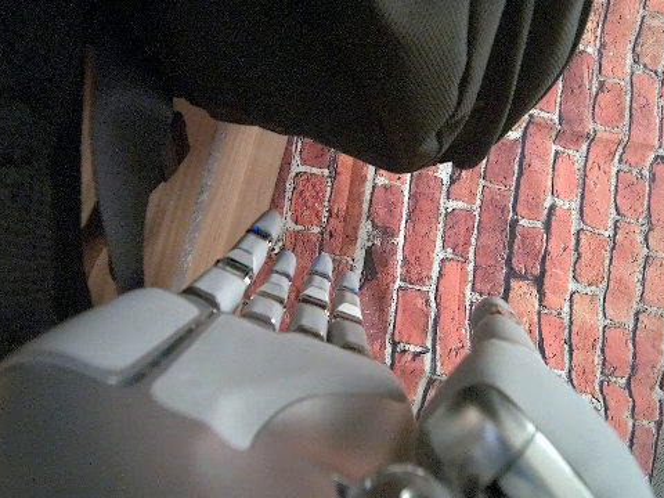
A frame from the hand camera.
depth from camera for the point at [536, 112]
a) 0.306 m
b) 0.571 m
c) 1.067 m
b
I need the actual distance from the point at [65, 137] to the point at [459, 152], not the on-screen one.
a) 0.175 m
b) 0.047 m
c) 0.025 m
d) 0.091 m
a
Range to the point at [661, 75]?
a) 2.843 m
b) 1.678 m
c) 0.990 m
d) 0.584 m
d
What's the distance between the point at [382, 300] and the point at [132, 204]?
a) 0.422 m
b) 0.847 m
a
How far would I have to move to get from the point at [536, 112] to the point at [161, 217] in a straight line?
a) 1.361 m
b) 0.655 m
b
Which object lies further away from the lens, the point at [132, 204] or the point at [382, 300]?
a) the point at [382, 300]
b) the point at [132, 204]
a
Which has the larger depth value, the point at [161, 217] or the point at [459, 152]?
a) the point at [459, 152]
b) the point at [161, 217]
b
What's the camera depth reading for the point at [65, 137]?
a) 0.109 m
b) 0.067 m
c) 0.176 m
a
